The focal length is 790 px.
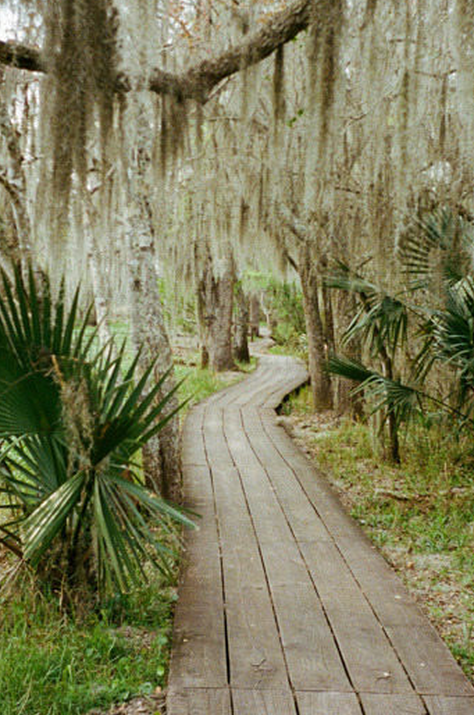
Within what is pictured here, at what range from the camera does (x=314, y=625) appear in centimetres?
354

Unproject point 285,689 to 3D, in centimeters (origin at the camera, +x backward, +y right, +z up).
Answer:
(-296, 18, -118)

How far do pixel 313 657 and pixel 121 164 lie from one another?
2.49 m

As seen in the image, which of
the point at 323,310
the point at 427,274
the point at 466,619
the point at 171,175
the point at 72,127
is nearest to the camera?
the point at 72,127

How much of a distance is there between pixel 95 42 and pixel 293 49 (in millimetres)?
4617

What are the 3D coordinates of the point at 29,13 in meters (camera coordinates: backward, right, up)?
(-3.21, -0.87, 1.44)

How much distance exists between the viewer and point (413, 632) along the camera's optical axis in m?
3.48

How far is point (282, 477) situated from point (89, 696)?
369 cm

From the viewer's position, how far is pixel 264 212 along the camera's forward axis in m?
8.28

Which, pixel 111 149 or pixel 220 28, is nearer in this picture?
pixel 111 149

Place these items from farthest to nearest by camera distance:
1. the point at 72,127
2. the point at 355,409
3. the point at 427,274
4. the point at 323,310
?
the point at 323,310 > the point at 355,409 > the point at 427,274 > the point at 72,127

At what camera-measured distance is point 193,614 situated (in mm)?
3643

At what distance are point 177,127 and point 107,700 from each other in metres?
2.76

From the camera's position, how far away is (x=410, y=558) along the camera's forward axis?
185 inches

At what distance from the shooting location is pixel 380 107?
570 centimetres

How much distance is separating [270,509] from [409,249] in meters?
2.19

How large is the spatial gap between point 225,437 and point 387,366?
95.5 inches

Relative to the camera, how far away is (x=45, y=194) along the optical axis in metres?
3.31

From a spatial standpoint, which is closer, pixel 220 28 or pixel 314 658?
pixel 314 658

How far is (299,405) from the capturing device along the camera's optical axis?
10.8 meters

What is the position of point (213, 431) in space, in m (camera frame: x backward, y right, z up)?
(-8.48, -0.25, -0.77)

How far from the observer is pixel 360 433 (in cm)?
789

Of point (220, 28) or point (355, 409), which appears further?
point (355, 409)
